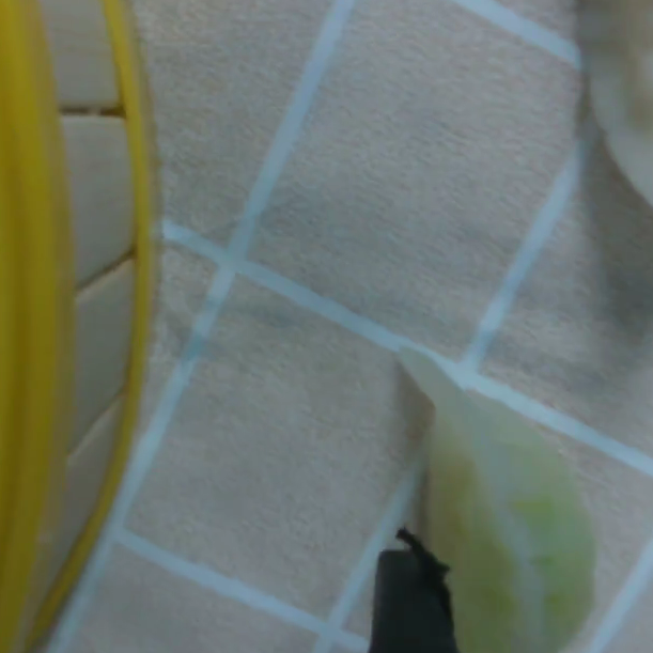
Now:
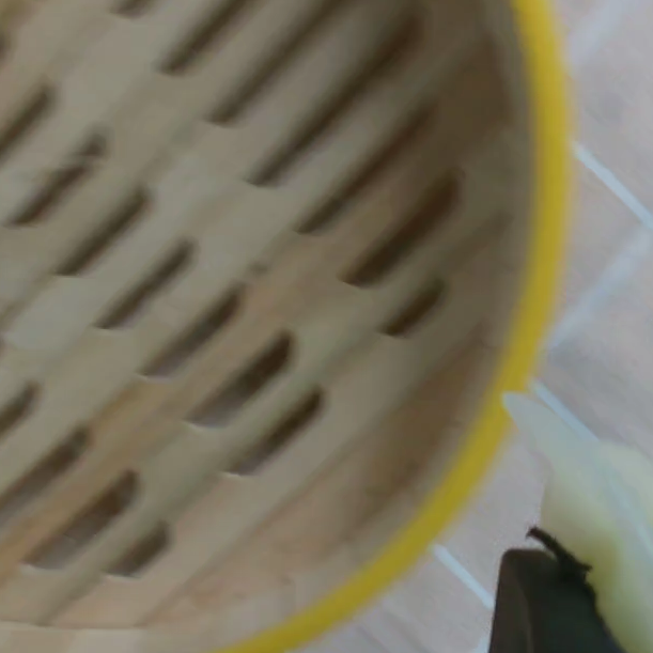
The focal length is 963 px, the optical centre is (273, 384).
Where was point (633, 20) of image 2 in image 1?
out of view
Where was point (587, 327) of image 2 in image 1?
[310, 151]
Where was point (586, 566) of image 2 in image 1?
on the gripper
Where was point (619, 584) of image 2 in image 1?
moved
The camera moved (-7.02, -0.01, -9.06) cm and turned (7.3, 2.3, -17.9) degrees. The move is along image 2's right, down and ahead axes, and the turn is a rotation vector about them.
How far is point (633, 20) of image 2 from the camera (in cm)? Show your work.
In image 1: out of view, so can't triangulate
Depth ≈ 23.0 cm
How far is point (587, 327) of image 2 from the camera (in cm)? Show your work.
In image 1: (310, 151)
Lens distortion: small
With the camera's turn undone = (310, 151) rotated by (-7.3, -2.3, 17.9) degrees = (321, 292)
Parallax in x = 321 − 587 = -266 px
Pixels from centre = 321 − 273 = 48 px
Depth = (focal length × move right − pixels from centre × move ahead) ÷ parallax = (963 × (-7.02) − 48 × (-9.06)) ÷ (-266) = (-6760.26 − (-434.88)) ÷ (-266) = -6325.38 ÷ (-266) = 23.8 cm
